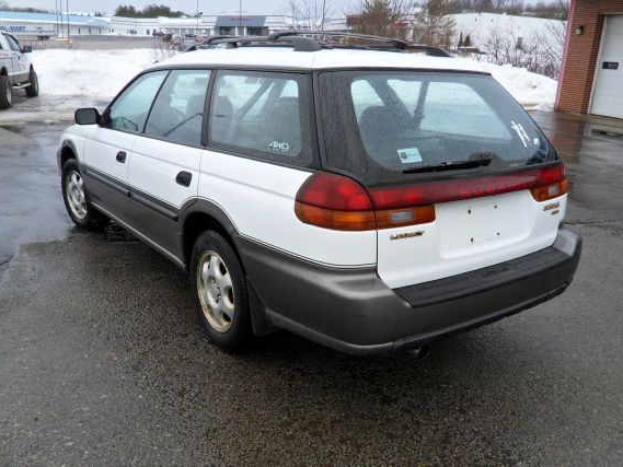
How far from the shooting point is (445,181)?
2.65 metres

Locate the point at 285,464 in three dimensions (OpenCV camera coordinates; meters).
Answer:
(-0.11, 0.99, 2.48)

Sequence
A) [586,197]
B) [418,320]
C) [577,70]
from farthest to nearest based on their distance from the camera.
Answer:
1. [577,70]
2. [586,197]
3. [418,320]

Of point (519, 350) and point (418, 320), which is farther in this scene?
point (519, 350)

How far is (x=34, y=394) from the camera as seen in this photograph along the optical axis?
2.93 meters

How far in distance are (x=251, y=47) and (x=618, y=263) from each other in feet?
12.2

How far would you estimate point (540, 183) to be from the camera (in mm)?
3022

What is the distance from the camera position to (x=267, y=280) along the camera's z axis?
2.80m

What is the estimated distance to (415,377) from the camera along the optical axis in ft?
10.3

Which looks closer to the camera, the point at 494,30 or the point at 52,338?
the point at 52,338

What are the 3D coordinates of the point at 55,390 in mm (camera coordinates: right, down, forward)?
(-1305, 804, 2964)

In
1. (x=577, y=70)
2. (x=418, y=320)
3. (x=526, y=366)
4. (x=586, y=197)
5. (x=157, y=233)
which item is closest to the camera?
(x=418, y=320)

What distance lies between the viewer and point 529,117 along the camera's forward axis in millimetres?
3244

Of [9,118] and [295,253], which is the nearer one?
[295,253]

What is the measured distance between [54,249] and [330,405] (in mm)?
3211

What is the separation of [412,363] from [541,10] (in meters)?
65.3

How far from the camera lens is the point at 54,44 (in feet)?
163

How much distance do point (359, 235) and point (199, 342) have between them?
1.51m

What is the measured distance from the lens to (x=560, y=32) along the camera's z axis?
1198 inches

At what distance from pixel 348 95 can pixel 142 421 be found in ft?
5.96

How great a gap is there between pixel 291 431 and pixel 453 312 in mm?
938

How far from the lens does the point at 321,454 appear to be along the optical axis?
8.34 ft

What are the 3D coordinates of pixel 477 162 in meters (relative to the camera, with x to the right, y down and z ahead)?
(0.81, -0.35, 2.79)
